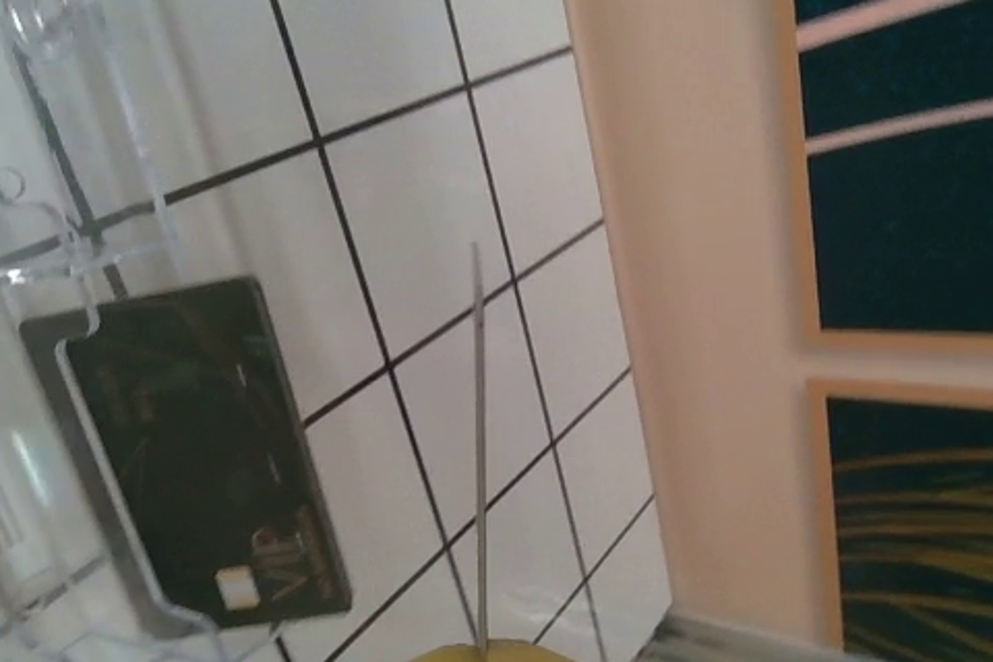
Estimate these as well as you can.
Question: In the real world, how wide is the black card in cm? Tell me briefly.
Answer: 5.0 cm, roughly.

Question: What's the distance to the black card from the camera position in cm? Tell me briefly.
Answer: Roughly 17.6 cm.

